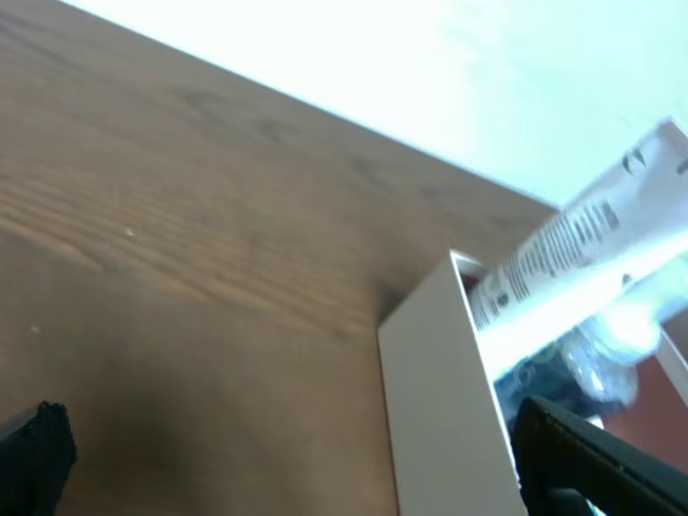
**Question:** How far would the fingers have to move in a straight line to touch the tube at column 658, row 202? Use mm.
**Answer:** 202 mm.

